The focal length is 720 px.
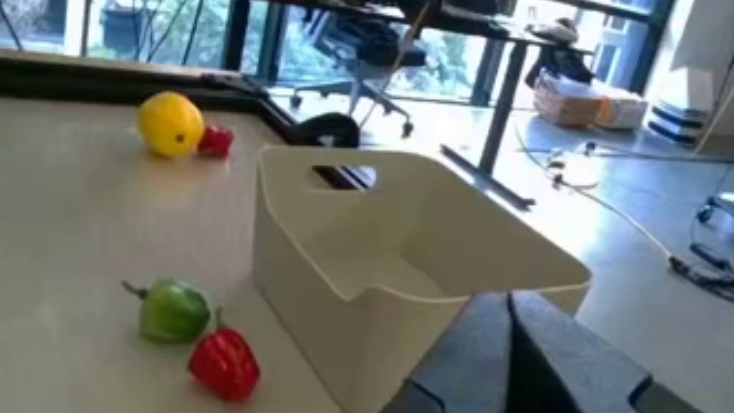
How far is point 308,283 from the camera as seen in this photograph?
15.31 inches

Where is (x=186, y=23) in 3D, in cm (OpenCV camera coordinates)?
(-81.4, -84.2, 338.4)

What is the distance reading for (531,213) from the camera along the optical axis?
324.1cm

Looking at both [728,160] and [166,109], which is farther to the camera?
[728,160]

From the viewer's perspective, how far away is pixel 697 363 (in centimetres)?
224.4

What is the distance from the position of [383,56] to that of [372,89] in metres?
0.290

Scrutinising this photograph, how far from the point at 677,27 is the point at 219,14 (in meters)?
3.409

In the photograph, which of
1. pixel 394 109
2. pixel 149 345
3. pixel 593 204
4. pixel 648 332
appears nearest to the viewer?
pixel 149 345

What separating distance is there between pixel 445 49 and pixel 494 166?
40.80 inches

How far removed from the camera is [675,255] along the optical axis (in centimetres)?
309.8

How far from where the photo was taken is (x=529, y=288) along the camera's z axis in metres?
0.424

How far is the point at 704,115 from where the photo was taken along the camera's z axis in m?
5.218

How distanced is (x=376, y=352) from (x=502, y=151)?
3.824 metres

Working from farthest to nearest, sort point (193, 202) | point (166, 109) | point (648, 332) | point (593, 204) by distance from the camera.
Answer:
point (593, 204) > point (648, 332) > point (166, 109) > point (193, 202)

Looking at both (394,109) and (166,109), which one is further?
(394,109)

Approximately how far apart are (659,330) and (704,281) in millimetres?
608

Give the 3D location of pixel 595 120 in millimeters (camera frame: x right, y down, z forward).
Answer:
(1646, -620, 4999)

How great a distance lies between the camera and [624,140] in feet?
16.329

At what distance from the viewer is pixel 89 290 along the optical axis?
0.426 metres

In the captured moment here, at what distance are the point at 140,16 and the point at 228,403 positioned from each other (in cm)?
329.8

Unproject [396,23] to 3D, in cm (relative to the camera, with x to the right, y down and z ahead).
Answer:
(11.2, -65.9, 257.5)

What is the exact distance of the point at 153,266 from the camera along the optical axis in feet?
1.528

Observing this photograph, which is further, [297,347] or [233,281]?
[233,281]
